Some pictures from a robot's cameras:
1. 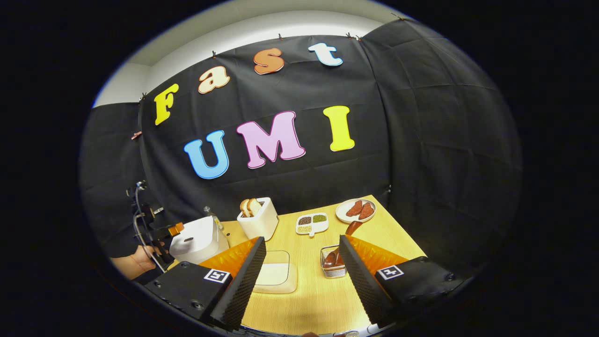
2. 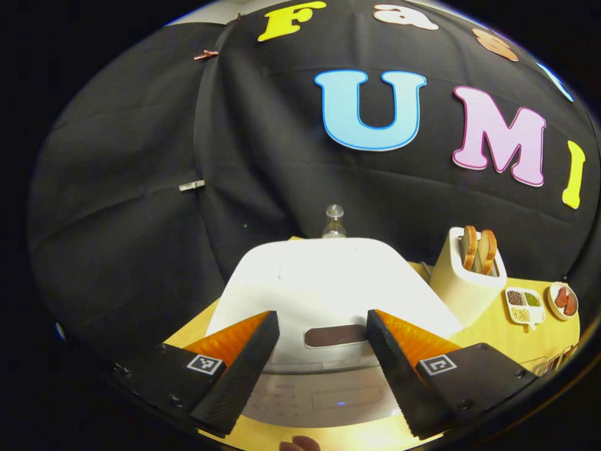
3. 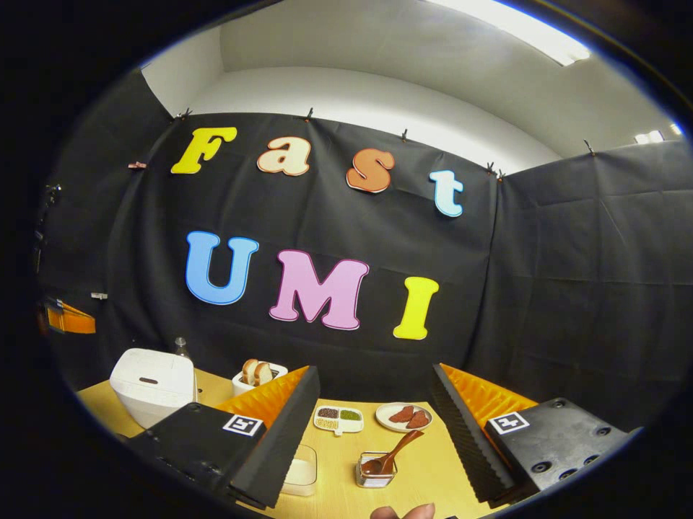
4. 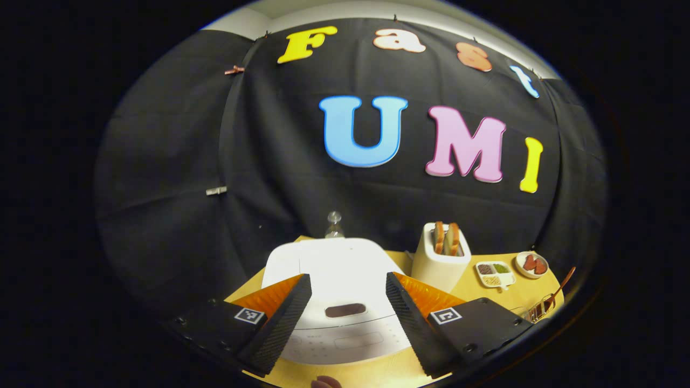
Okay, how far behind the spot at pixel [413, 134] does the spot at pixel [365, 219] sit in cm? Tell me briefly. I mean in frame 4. It's 12.6 centimeters farther away.
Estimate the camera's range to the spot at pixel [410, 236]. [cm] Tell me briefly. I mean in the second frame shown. It's roughly 55.0 centimeters from the lens.
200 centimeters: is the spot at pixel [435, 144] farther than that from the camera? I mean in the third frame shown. No
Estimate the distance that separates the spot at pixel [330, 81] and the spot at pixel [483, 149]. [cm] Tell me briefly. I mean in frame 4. The distance is about 65.3 centimeters.
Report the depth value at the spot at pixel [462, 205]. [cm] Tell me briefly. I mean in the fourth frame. Roughly 55.4 centimeters.
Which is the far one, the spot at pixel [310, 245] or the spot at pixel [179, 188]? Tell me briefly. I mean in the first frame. Farther: the spot at pixel [179, 188]
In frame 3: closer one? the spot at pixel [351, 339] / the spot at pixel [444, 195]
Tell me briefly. The closer one is the spot at pixel [351, 339].
